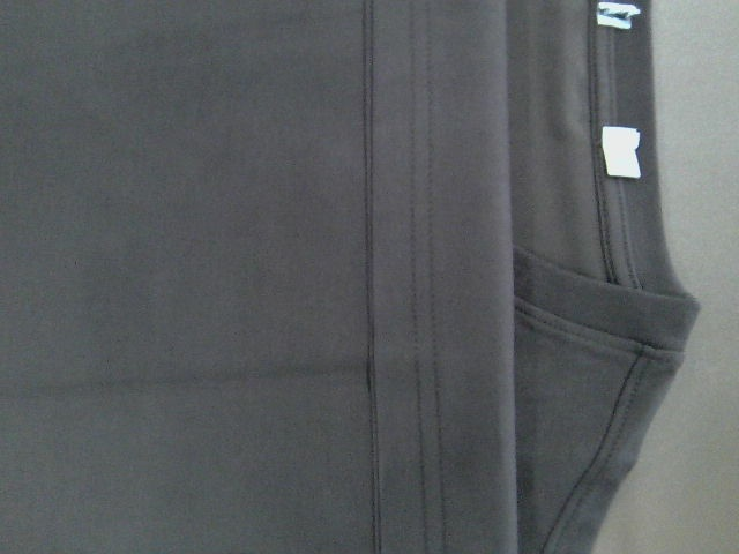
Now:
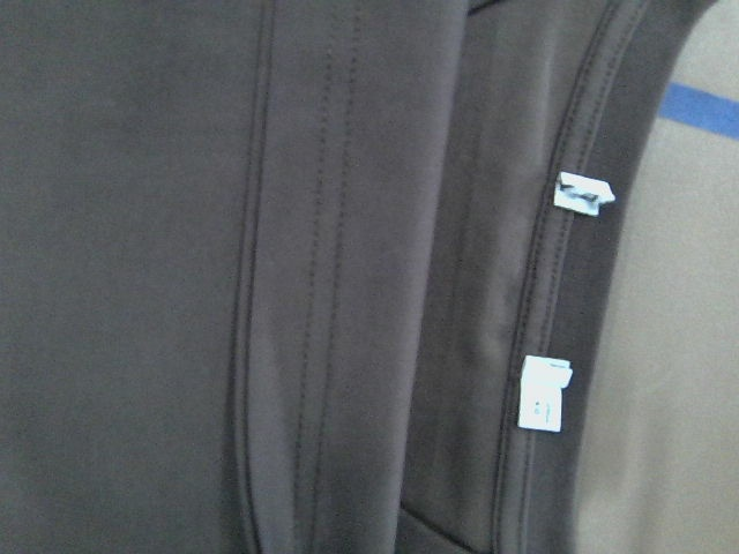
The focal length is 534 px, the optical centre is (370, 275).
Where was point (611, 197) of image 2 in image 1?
[637, 11]
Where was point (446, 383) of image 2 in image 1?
[548, 156]
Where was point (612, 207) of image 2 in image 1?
[640, 17]
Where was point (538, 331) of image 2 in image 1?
[607, 111]
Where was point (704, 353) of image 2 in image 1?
[735, 117]
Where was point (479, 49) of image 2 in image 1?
out of view
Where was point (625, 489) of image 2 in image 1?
[702, 224]
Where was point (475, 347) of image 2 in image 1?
[564, 128]
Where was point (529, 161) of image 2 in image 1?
[574, 2]
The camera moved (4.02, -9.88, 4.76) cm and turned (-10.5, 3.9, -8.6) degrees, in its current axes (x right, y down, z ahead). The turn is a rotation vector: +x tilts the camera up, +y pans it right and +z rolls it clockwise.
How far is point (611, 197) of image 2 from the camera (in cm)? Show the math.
In image 1: (637, 11)
Lens distortion: small
Corrected for the turn = (637, 11) rotated by (10.5, -3.9, 8.6) degrees = (665, -66)
Shift in y = -66 − 197 = -263 px
Pixels from centre = -66 − 275 = -341 px
Depth = (focal length × move down − pixels from centre × move ahead) ÷ shift = (534 × (-9.88) − (-341) × 4.76) ÷ (-263) = (-5275.92 − (-1623.16)) ÷ (-263) = -3652.76 ÷ (-263) = 13.9 cm
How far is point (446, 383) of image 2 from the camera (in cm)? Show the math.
In image 1: (548, 156)
Lens distortion: small
Corrected for the turn = (548, 156) rotated by (10.5, -3.9, 8.6) degrees = (541, 79)
Shift in y = 79 − 383 = -304 px
Pixels from centre = 79 − 275 = -196 px
Depth = (focal length × move down − pixels from centre × move ahead) ÷ shift = (534 × (-9.88) − (-196) × 4.76) ÷ (-304) = (-5275.92 − (-932.96)) ÷ (-304) = -4342.96 ÷ (-304) = 14.3 cm
